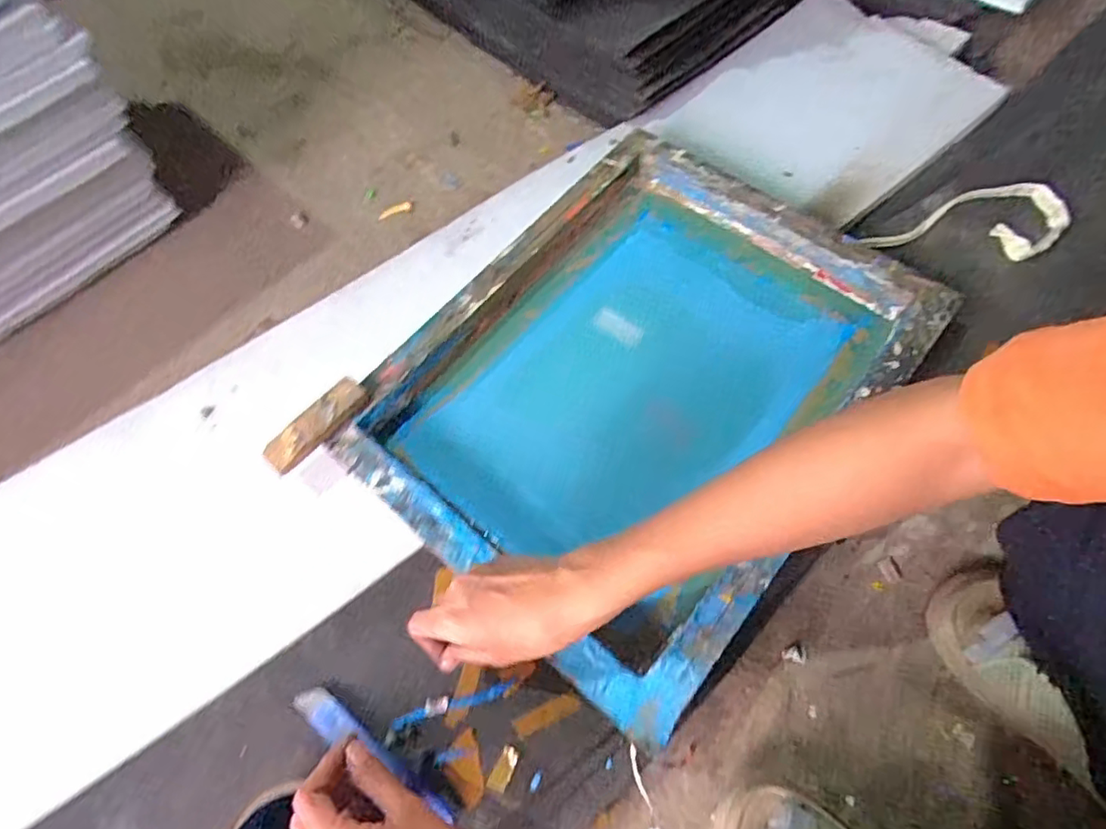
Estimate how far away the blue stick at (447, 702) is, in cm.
44.1
